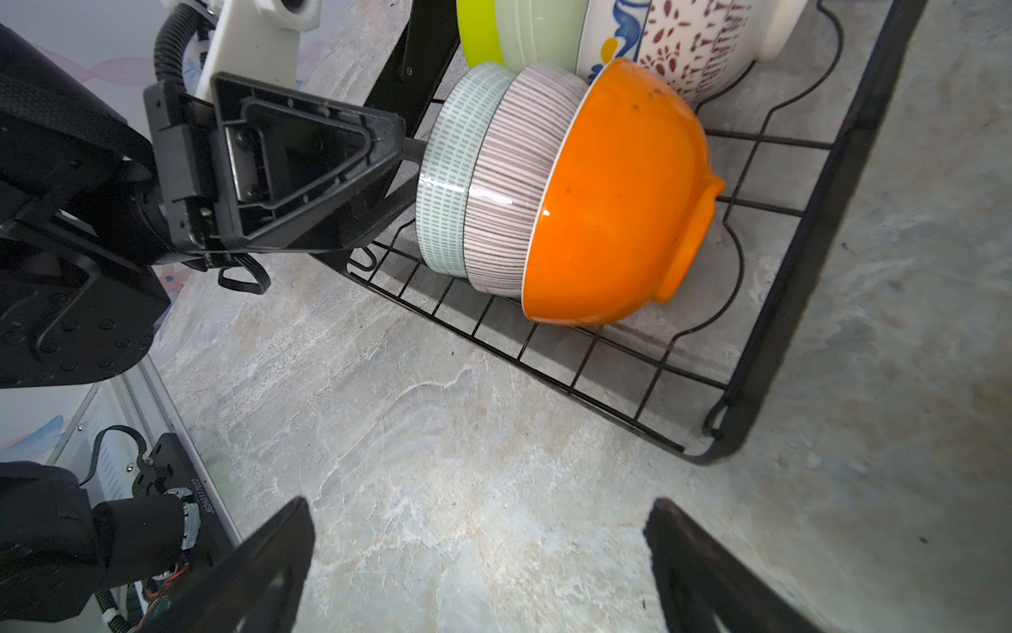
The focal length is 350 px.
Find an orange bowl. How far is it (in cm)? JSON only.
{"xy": [627, 209], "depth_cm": 13.9}
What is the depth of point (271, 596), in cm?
7.2
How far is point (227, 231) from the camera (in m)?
0.151
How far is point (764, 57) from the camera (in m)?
0.182
